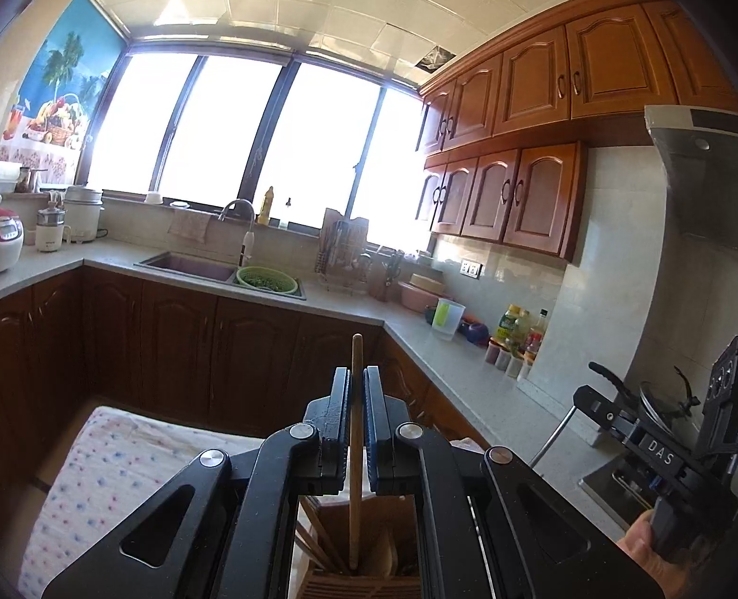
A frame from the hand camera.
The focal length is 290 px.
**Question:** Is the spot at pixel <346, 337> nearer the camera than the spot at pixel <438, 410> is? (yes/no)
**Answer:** No

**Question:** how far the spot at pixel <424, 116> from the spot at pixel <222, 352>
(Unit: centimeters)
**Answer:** 180

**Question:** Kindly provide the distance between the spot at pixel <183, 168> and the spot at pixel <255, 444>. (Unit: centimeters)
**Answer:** 180

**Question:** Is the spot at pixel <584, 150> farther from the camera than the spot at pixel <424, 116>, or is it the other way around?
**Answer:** spot at pixel <424, 116>

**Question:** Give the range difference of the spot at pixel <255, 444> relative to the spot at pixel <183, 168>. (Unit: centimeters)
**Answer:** -103

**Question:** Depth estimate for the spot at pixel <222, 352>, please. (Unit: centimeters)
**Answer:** 112

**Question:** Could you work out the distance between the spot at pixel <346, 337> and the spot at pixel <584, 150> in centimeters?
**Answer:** 121

